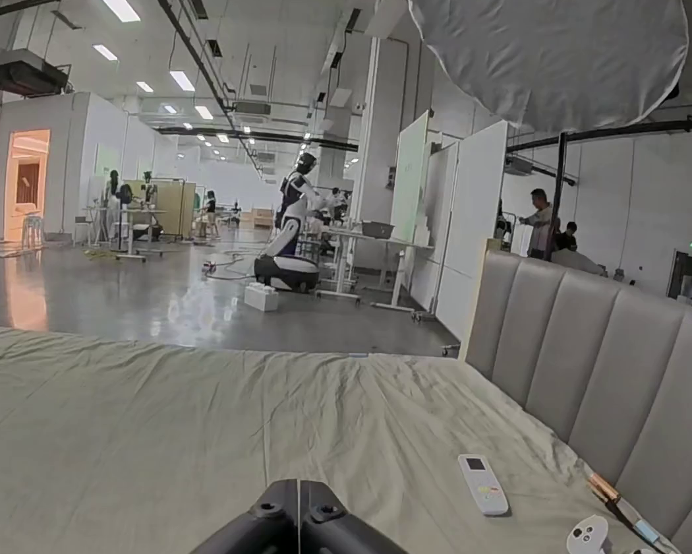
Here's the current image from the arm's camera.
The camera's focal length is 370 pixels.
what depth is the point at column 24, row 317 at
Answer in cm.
218.2 centimeters
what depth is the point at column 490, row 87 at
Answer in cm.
107.3 centimeters
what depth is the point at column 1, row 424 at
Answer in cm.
41.4 centimeters
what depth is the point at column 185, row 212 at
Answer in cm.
649.7 centimeters
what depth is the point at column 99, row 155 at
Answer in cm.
591.8 centimeters
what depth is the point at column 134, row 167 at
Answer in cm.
639.1 centimeters
